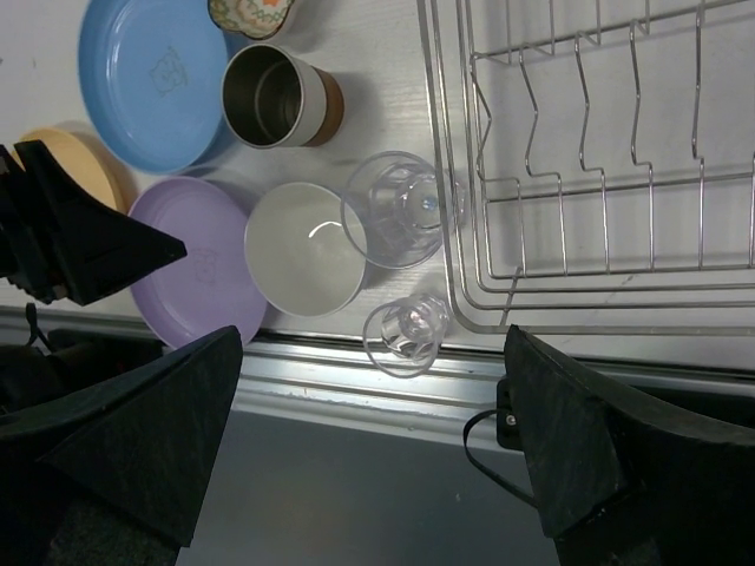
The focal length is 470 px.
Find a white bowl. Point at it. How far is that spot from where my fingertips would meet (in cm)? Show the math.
Where the fingertips would meet: pixel (370, 338), depth: about 14.9 cm
White bowl: pixel (304, 264), depth: about 46.7 cm
Ahead = object depth - fingertip depth = 46.7 - 14.9 = 31.8 cm
Right of the fingertips: about -7.7 cm
Down from the fingertips: about -3.5 cm
Distance = sqrt(ahead^2 + right^2 + down^2) = sqrt(31.8^2 + (-7.7)^2 + (-3.5)^2) = 32.9 cm
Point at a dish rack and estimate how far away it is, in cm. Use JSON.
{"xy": [593, 120], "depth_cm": 34.9}
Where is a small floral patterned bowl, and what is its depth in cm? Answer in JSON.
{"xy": [255, 18], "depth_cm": 42.3}
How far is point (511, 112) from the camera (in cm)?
36.9
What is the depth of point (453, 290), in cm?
42.0
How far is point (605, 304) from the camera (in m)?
0.375
